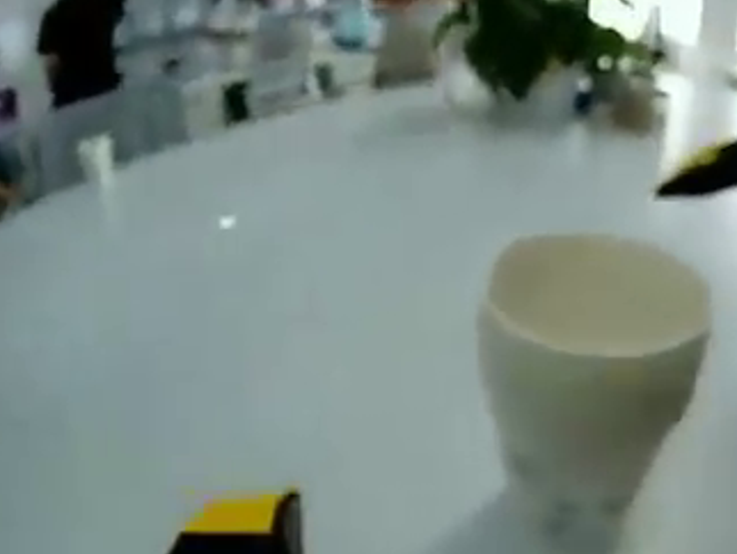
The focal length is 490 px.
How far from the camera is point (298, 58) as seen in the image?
2874 millimetres

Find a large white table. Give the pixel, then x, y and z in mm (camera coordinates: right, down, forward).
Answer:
(177,344), at (-153, 49, 359)

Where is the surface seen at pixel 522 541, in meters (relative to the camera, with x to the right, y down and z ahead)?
(0.059, 0.115, 0.181)

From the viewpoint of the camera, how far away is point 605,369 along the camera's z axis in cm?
11.1

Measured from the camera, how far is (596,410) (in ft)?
0.385

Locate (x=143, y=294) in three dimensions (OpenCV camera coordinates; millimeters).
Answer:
(-224, 14, 439)

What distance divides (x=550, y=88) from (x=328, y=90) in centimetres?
246.1

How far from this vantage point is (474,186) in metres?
0.567

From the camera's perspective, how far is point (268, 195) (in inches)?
24.67

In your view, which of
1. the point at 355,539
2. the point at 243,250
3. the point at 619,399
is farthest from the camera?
the point at 243,250

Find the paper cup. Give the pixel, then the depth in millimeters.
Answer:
(593, 378), 113 millimeters

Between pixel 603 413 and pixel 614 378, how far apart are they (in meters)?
0.013

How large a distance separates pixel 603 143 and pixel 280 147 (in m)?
0.564

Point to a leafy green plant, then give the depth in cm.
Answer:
(534, 33), 70.3 cm

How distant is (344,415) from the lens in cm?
27.0

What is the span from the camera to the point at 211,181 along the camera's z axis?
0.733 metres

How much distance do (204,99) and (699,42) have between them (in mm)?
4741

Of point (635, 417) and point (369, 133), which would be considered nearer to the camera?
point (635, 417)

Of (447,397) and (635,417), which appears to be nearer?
(635,417)

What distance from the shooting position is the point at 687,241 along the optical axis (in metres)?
0.388
